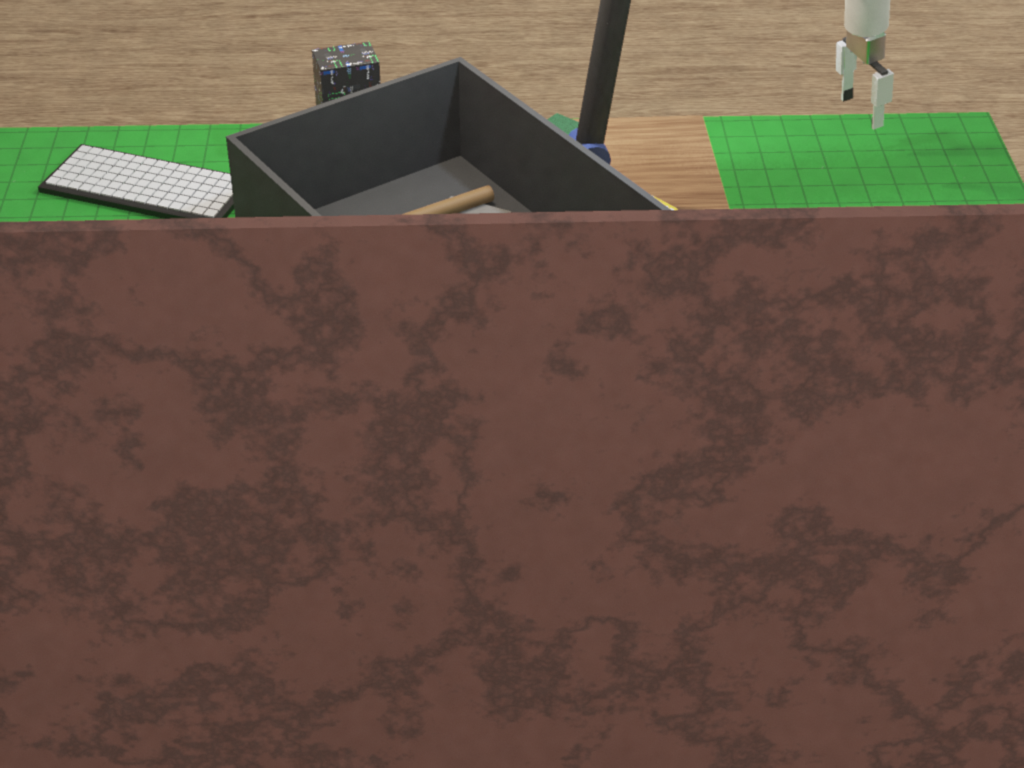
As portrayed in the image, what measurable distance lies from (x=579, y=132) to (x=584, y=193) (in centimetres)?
12.3

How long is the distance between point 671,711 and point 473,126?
933 millimetres

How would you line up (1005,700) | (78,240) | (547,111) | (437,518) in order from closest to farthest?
1. (78,240)
2. (437,518)
3. (1005,700)
4. (547,111)

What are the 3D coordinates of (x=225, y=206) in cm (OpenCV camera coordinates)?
(-42.9, -26.6, 257.0)

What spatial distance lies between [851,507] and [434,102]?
940 millimetres

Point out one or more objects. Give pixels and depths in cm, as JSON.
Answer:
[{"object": "keyboard", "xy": [141, 184], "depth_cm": 260.9}]

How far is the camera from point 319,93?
102.91 inches

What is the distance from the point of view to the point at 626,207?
92.92 inches

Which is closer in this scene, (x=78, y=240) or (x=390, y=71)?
(x=78, y=240)

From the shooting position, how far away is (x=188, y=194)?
258.9cm

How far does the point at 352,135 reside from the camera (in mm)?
2550

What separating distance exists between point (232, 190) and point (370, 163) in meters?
0.23

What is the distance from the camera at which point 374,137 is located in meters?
2.58

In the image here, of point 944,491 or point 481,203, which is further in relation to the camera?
point 481,203

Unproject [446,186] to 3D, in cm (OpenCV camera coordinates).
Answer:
(-10.0, -30.3, 263.4)

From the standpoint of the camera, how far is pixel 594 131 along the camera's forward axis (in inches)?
98.33

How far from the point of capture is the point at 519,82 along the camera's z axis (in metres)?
4.08

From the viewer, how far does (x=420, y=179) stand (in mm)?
2648
